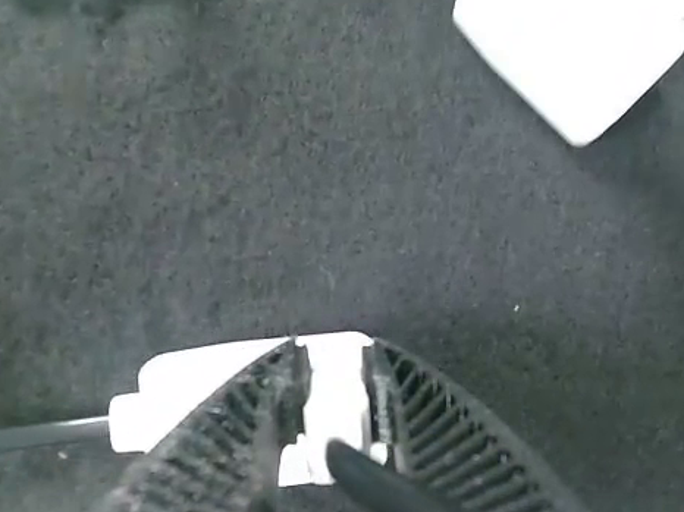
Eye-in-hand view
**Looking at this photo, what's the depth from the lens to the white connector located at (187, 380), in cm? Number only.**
13.0

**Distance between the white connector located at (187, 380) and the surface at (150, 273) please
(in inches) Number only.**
1.4

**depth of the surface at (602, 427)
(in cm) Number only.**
15.7

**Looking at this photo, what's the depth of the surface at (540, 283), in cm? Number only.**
16.0

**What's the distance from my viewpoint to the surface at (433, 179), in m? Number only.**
0.162

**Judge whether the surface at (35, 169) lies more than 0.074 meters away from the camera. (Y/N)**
Y.

